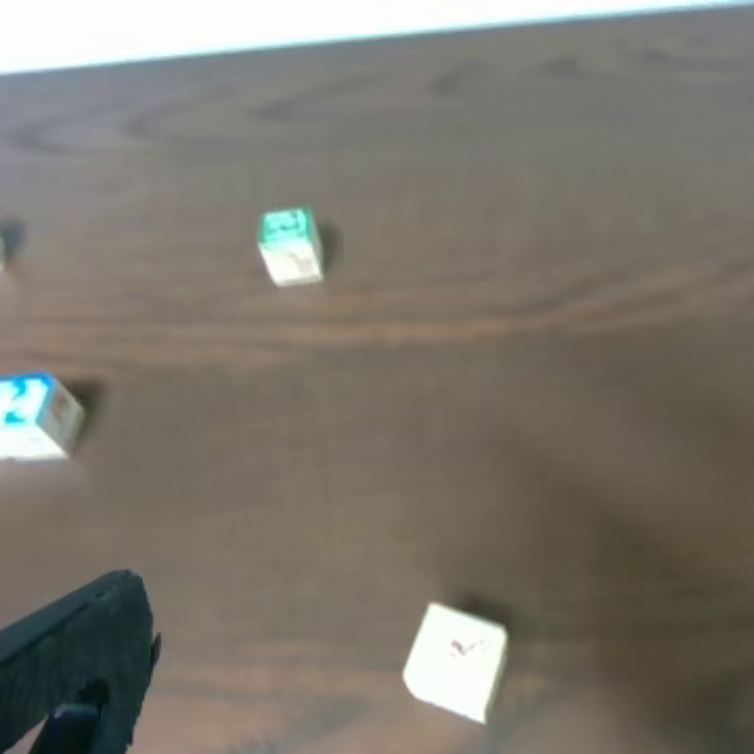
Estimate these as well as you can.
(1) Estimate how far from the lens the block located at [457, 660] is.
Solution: approx. 25.0 centimeters
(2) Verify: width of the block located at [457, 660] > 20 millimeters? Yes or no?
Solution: yes
